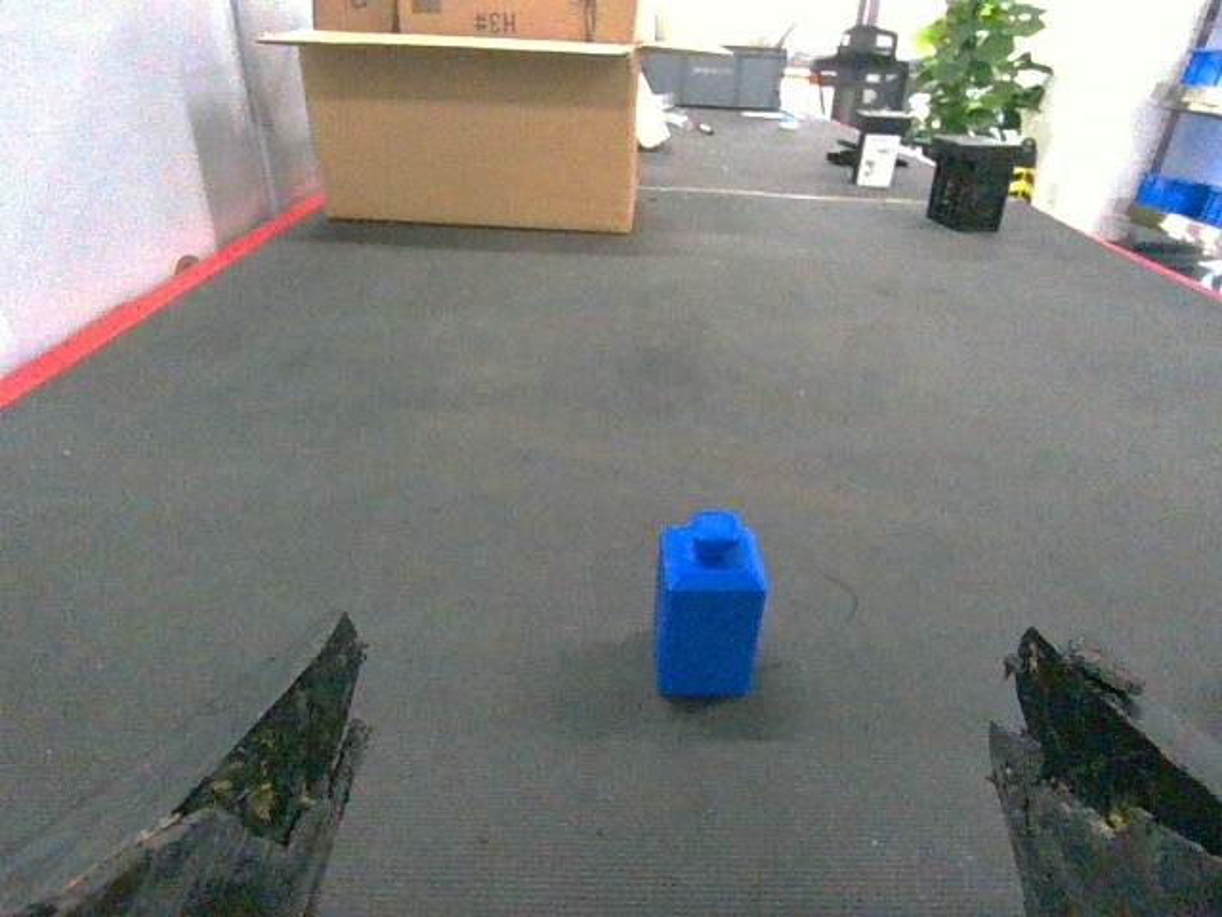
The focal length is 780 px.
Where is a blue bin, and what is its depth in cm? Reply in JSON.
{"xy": [711, 568], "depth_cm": 35.0}
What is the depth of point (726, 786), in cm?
34.0
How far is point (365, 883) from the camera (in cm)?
29.7
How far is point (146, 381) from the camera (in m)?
0.666
